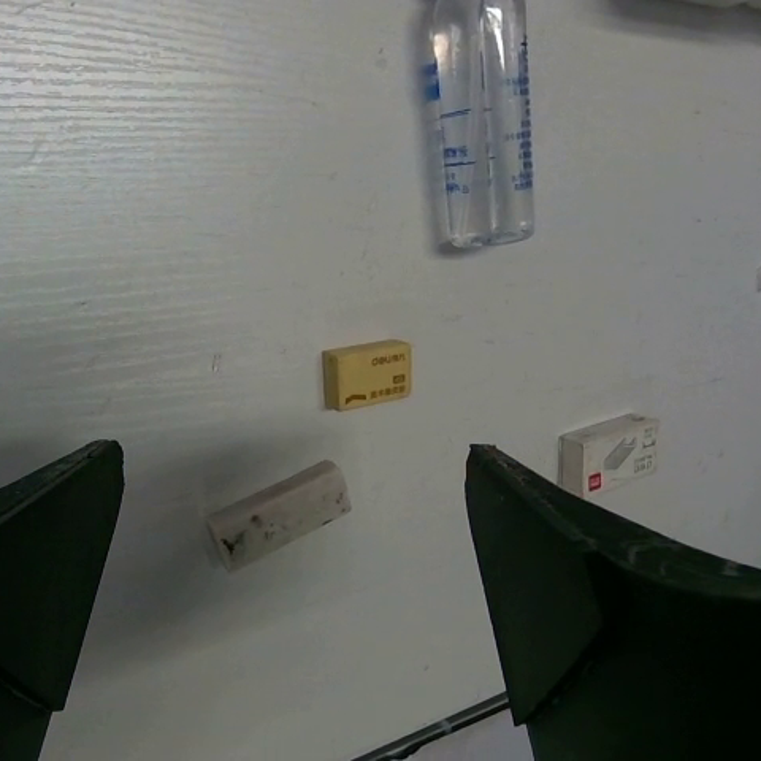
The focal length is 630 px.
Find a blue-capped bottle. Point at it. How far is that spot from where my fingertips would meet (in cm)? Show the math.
Where the fingertips would meet: at (290, 456), depth ≈ 14.9 cm
Blue-capped bottle: at (478, 87), depth ≈ 21.6 cm
Forward = object depth - fingertip depth = 21.6 - 14.9 = 6.7 cm
Right of the fingertips ≈ 6.3 cm
Down from the fingertips ≈ -12.1 cm
Total distance = √(forward² + right² + down²) = √(6.7² + 6.3² + (-12.1)²) = 15.2 cm
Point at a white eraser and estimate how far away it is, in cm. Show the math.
Location: (309, 500)
Opposite edges: (217, 545), (344, 484)
Apparent size = √((344 - 217)² + (545 - 484)²) = 141 px
Real size ≈ 5.4 cm
Depth = focal length · real size / apparent size = 630 · 5.4 / 141 = 24.1 cm
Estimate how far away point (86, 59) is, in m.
0.179
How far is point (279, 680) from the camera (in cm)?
26.4
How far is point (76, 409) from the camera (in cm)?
20.1
